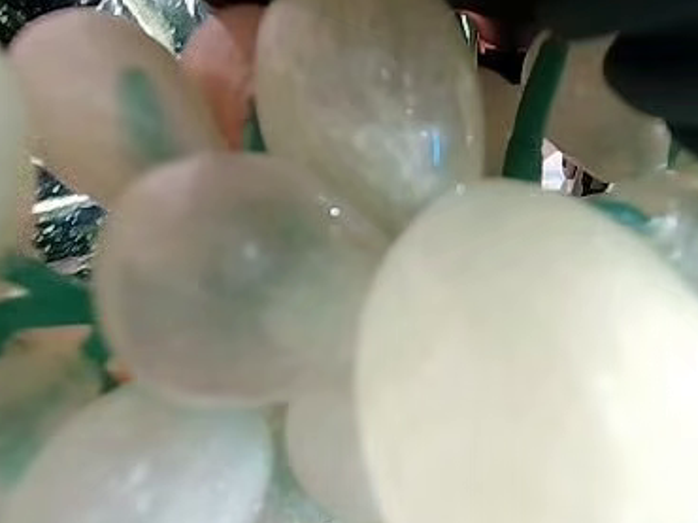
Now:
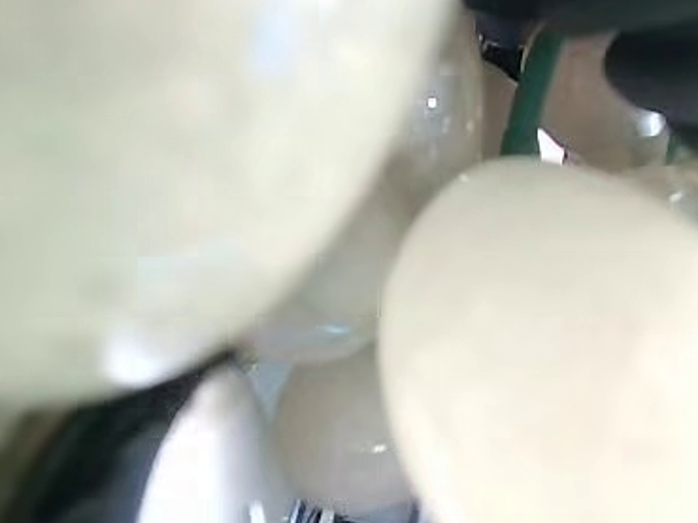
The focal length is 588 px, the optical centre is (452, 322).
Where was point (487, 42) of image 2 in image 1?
on the gripper
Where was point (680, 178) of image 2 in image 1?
on the gripper
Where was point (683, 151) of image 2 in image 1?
on the gripper
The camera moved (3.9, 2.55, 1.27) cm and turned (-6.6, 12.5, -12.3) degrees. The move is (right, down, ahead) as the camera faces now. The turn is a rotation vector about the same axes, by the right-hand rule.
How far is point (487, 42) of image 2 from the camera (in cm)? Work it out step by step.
Same point in image 1: it moves with the camera, so can't triangulate
Depth by eye ~ 7.5 cm
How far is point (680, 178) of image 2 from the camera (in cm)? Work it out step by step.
Same point in image 1: it moves with the camera, so can't triangulate
Depth by eye ~ 6.8 cm
